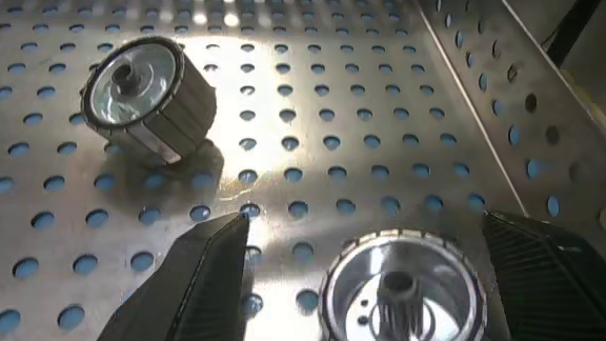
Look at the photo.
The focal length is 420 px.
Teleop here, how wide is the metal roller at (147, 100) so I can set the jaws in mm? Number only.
41
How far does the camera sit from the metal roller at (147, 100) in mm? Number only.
122
